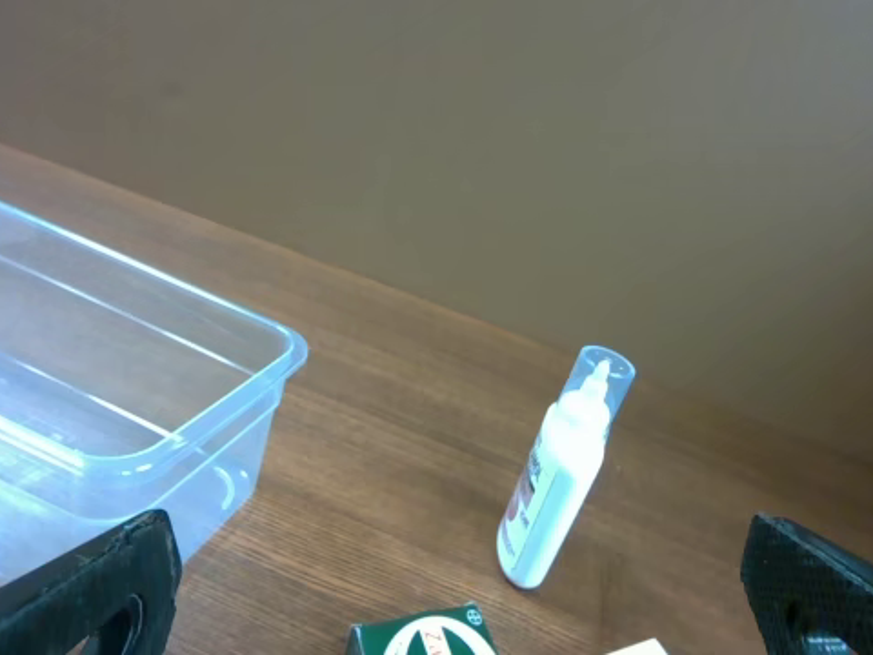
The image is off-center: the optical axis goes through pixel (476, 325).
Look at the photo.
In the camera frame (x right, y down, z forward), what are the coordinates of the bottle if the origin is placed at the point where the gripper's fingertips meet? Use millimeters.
44, 34, 201
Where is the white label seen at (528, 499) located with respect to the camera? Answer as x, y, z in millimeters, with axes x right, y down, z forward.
28, 94, 320
